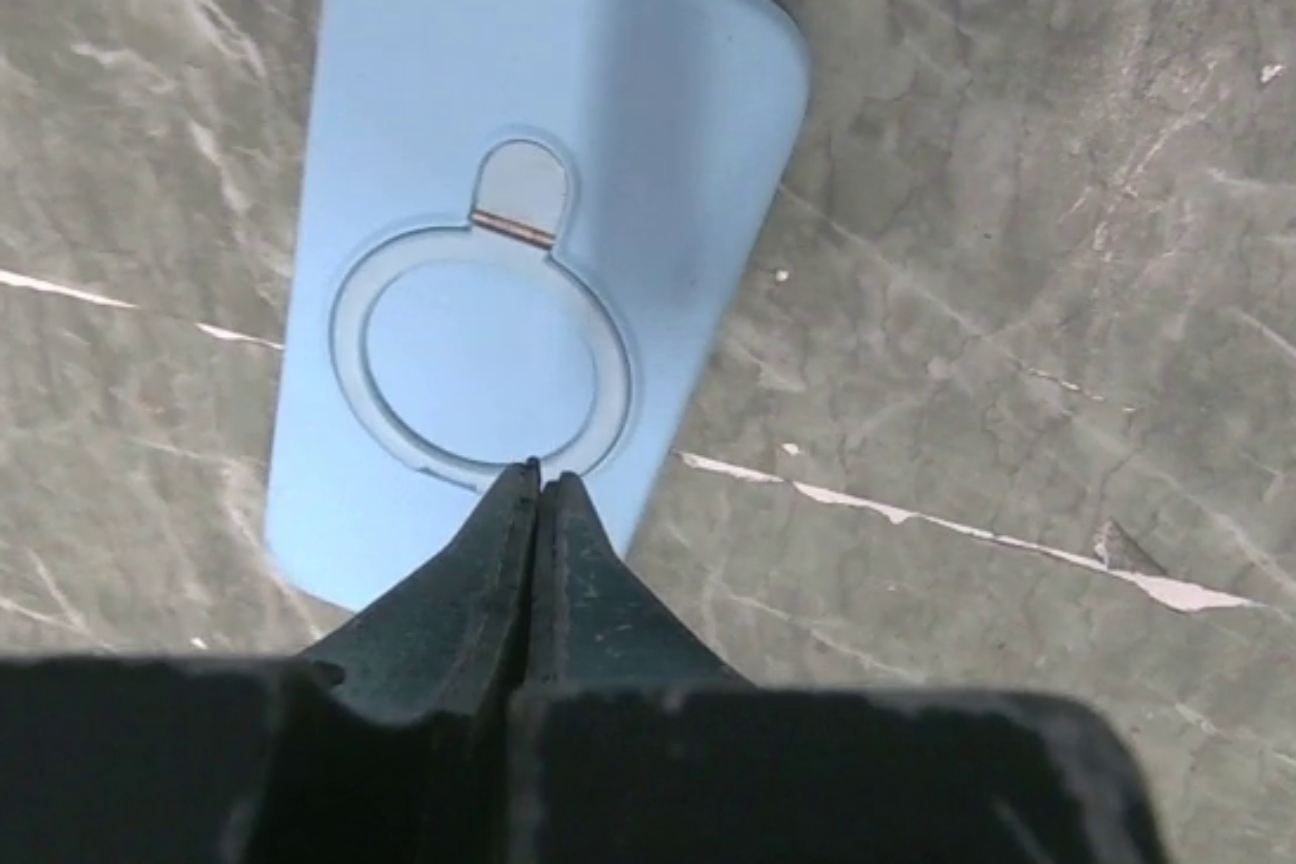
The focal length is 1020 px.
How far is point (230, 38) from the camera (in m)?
0.175
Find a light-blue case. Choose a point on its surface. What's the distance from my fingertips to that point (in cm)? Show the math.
Where the fingertips would meet: pixel (545, 490), depth ≈ 14.9 cm
Light-blue case: pixel (558, 86), depth ≈ 15.4 cm
Forward = object depth − fingertip depth = 15.4 − 14.9 = 0.5 cm
Right of the fingertips ≈ 0.2 cm
Down from the fingertips ≈ -6.0 cm
Straight-line distance = √(forward² + right² + down²) = √(0.5² + 0.2² + (-6.0)²) = 6.0 cm
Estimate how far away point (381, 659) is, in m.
0.079
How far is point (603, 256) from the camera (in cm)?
16.8
